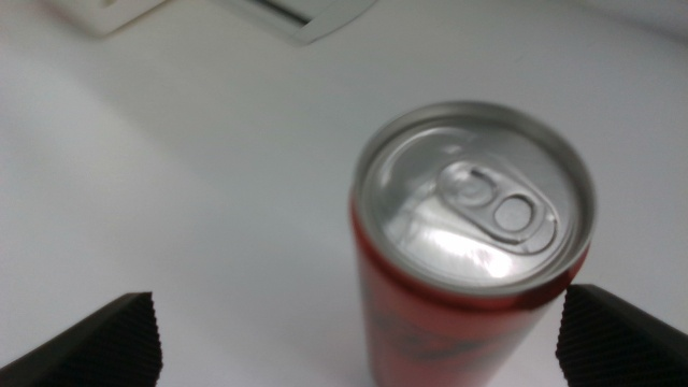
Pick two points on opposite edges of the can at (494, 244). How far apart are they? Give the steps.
True size ≈ 7.2 cm
Edge pixels: (356, 244), (589, 244)
Size in pixels = 589 − 356 = 233 px
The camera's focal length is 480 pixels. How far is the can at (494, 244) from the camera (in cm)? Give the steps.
Depth = focal length × true size ÷ size in pixels = 480 × 7.2 ÷ 233 = 14.8 cm
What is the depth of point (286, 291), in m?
0.250
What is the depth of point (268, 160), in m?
0.295
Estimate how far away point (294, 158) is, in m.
0.294
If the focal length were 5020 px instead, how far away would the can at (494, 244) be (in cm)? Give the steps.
Depth = focal length × true size ÷ size in pixels = 5020 × 7.2 ÷ 233 = 155.1 cm
